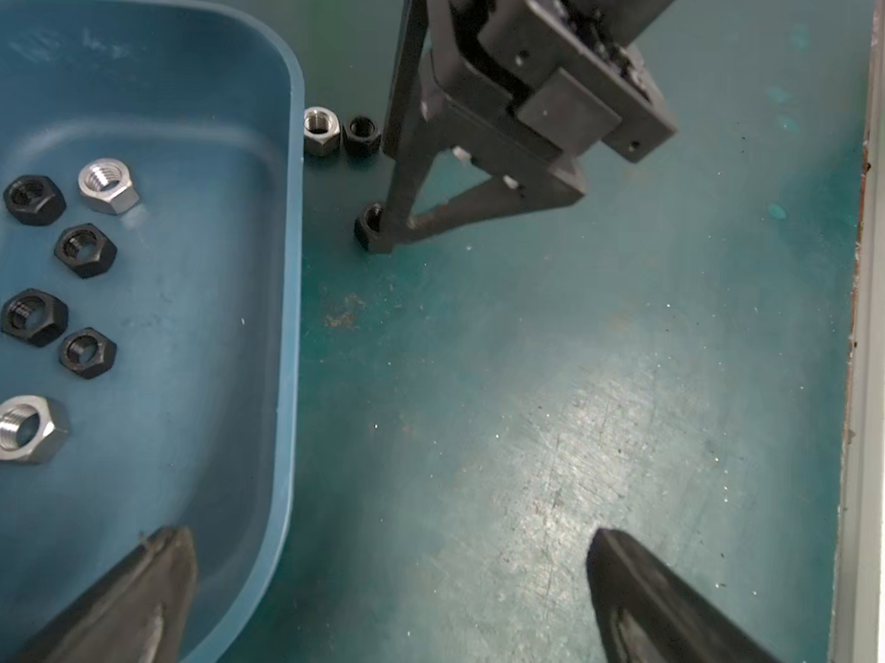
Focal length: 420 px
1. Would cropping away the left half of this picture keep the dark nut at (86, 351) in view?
no
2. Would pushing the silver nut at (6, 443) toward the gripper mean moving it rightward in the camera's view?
yes
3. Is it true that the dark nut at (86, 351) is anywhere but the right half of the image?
yes
